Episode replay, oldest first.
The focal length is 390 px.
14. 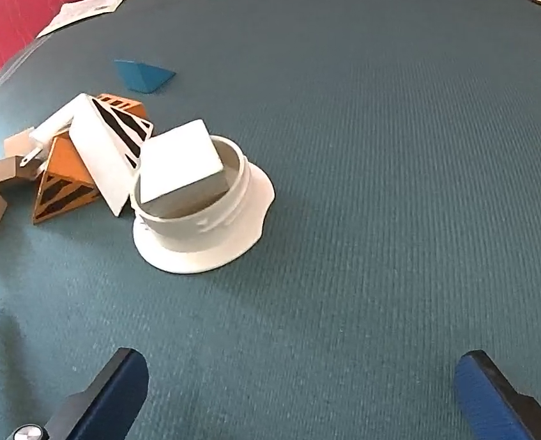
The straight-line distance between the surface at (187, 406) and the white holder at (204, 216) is 67 mm.
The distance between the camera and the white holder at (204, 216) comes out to 141 mm.
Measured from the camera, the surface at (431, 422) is 97 mm away.
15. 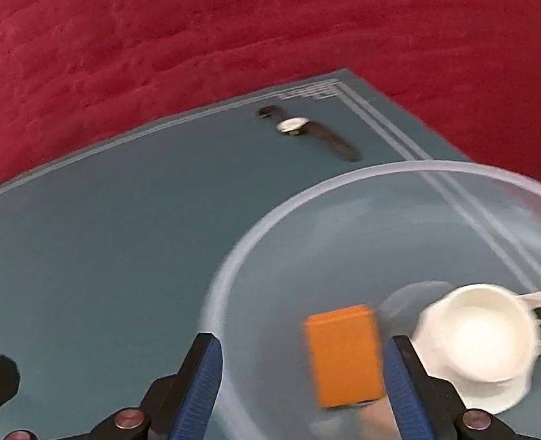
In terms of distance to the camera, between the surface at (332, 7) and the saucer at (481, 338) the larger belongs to the surface at (332, 7).
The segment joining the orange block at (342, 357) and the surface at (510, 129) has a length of 699 mm.
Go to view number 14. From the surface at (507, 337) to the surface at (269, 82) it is 186 mm.
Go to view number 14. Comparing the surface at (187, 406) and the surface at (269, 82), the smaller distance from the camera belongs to the surface at (187, 406).
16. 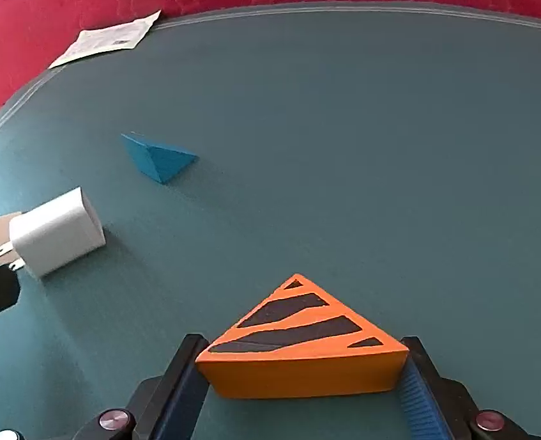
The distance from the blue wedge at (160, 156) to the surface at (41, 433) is 147 mm.
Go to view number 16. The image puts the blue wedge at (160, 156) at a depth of 203 mm.
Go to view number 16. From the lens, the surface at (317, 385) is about 105 mm away.
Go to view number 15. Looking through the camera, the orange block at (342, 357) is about 159 mm away.
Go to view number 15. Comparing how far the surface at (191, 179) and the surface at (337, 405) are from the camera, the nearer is the surface at (337, 405).
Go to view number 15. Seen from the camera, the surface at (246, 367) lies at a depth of 166 mm.
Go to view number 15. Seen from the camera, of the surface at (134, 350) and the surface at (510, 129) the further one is the surface at (510, 129).
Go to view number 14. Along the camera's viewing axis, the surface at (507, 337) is 106 mm out.
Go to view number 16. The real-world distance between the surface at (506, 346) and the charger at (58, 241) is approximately 194 mm.
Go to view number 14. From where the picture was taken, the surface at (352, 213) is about 150 mm away.
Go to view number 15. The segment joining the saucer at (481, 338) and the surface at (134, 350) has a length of 188 mm.
